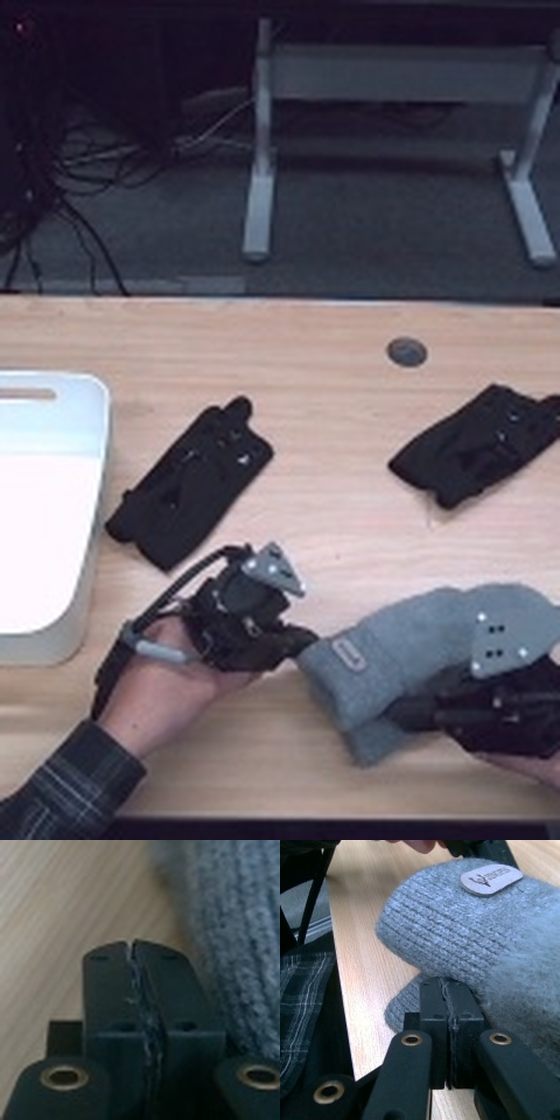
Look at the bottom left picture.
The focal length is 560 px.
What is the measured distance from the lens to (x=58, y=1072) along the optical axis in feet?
0.258

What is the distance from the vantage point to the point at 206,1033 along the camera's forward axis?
0.084 m

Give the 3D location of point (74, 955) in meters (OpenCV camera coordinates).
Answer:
(-0.017, -0.006, 0.140)

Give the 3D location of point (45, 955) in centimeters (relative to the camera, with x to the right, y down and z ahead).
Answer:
(-2.4, -0.6, 13.7)

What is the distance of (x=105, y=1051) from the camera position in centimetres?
8.3

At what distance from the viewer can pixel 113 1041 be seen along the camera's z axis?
0.269 feet

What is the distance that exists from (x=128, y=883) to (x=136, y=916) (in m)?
0.010

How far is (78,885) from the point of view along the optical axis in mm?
147

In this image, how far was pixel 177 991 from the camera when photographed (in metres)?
0.096

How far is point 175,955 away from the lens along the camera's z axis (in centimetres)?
11.4

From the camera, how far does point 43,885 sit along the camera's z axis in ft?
0.472

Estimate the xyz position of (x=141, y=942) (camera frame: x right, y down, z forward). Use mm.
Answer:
(0, -8, 122)

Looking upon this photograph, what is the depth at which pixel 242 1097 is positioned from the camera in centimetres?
7.3

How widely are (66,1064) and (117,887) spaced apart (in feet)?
0.261
